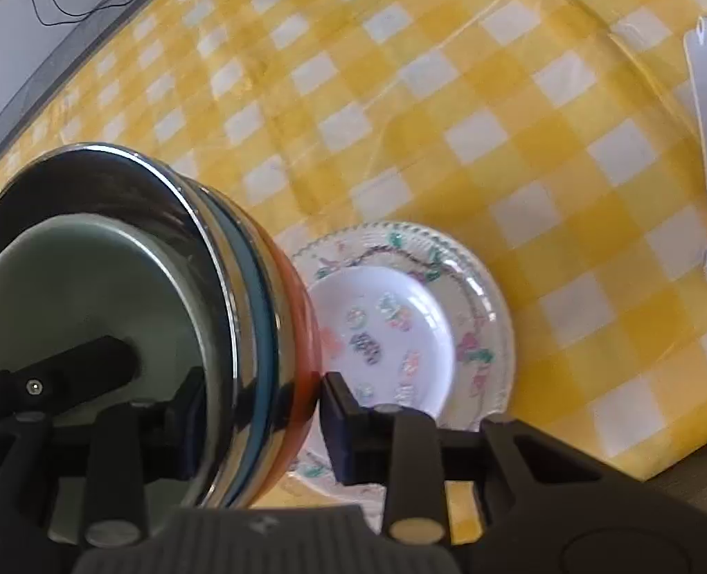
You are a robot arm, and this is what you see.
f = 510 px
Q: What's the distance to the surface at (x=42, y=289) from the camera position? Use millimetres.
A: around 137 millimetres
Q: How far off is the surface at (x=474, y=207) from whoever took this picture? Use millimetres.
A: around 272 millimetres
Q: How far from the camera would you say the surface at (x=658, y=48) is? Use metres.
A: around 0.239 metres
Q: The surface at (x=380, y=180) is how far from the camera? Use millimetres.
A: around 301 millimetres
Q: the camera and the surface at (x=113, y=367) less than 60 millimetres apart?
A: no
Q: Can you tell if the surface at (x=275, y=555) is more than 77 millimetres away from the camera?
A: no
